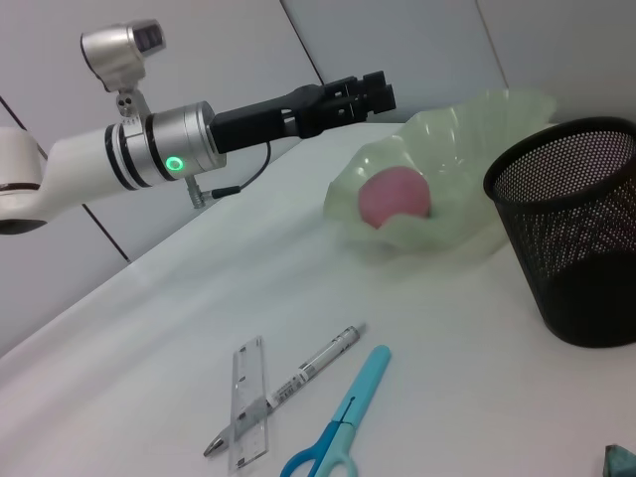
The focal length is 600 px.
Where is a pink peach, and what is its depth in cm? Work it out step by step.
Position in the image: (395, 195)
Opposite edges: (358, 204), (428, 187)
Size in the image = √((428 - 358)² + (204 - 187)²) = 72 px
Physical size ≈ 6.8 cm
Distance = focal length × physical size / size in the image = 600 × 6.8 / 72 = 56.7 cm
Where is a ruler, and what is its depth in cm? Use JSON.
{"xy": [250, 402], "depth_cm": 44.6}
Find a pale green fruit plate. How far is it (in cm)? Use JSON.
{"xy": [467, 224], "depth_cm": 48.8}
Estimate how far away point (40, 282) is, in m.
0.81
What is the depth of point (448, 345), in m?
0.41
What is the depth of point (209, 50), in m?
0.87
